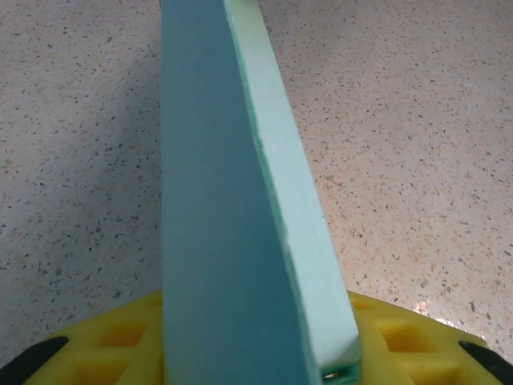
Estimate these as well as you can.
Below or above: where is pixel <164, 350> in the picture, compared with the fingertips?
below
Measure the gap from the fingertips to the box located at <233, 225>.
about 4.0cm
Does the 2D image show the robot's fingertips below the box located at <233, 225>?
yes
